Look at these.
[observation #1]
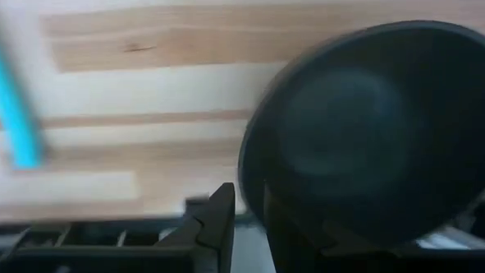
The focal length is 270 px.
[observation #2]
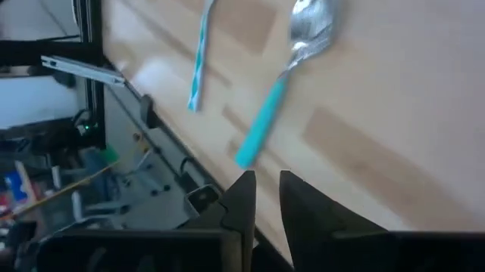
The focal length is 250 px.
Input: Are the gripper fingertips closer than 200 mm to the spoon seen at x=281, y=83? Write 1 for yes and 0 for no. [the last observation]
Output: 1
